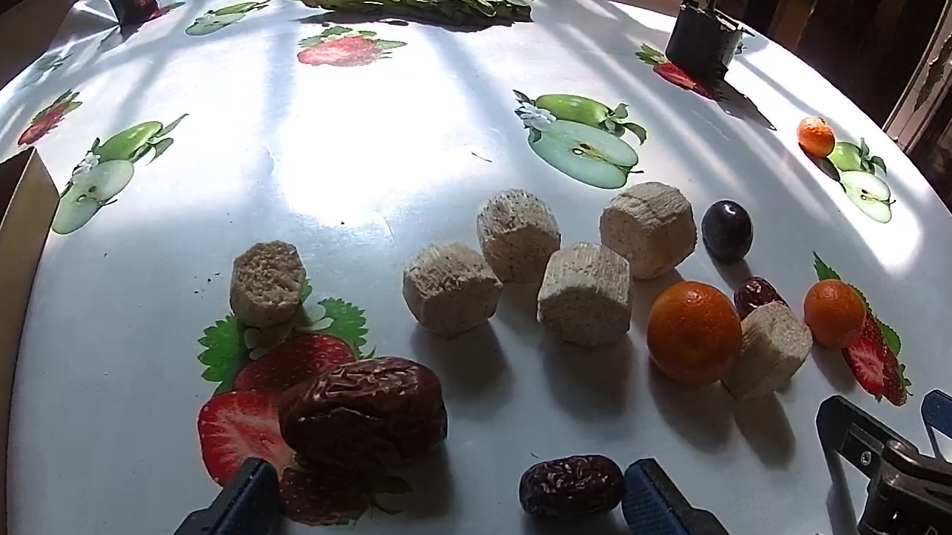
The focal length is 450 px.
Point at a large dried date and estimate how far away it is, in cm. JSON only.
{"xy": [377, 411], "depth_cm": 10.5}
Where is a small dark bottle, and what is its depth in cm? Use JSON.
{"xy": [144, 6], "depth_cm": 34.3}
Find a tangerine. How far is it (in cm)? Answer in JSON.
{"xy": [695, 332], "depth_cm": 12.4}
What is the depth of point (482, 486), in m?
0.121
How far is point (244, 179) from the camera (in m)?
0.180
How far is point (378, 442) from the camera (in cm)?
10.8
